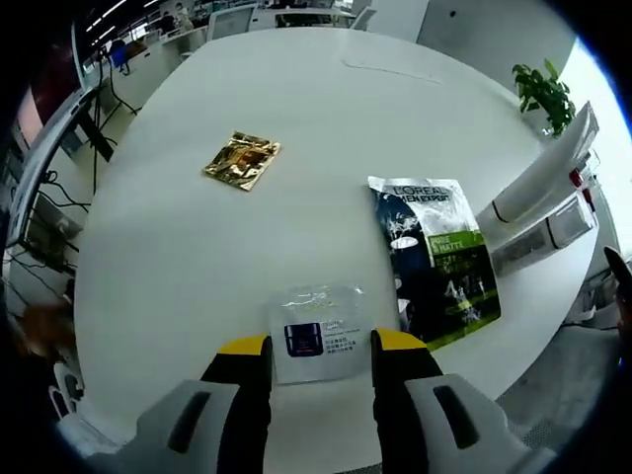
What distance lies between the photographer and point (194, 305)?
138 mm

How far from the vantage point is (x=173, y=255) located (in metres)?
0.15

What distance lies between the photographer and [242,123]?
0.22 m

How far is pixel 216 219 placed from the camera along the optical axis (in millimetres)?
168

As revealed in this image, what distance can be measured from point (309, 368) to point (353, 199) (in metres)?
0.14

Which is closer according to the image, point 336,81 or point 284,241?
point 284,241

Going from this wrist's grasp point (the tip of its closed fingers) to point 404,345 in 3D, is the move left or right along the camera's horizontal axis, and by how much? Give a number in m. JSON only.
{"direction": "right", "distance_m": 0.042}

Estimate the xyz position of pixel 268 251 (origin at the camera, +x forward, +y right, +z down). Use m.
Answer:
(0.160, -0.041, 0.011)

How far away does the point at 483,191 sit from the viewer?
206 mm

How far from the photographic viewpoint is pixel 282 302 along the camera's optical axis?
13.3cm

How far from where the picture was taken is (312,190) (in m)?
0.18

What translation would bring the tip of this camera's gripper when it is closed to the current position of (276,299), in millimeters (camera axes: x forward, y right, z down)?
(12, -27, -7)

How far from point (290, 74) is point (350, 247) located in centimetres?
32.9

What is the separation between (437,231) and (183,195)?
25.0 centimetres

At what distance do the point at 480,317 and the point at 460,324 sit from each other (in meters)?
0.03

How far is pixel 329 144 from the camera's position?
0.21 meters

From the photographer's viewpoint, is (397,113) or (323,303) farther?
(397,113)

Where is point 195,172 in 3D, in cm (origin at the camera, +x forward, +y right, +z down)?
(18.9, -13.5, -6.9)

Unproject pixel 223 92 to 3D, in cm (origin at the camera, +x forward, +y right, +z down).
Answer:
(26.0, -16.1, -24.1)

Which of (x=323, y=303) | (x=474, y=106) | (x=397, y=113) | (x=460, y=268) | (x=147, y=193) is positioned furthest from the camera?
(x=474, y=106)

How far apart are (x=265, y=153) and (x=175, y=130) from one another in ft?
0.55

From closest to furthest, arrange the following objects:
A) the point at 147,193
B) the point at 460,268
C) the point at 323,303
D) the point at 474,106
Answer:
the point at 323,303, the point at 460,268, the point at 147,193, the point at 474,106

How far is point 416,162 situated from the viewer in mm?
210

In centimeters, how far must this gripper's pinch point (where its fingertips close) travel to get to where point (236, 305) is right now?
6.3

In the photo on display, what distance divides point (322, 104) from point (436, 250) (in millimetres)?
231

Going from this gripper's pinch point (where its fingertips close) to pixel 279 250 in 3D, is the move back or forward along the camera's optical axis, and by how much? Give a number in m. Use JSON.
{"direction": "forward", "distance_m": 0.036}
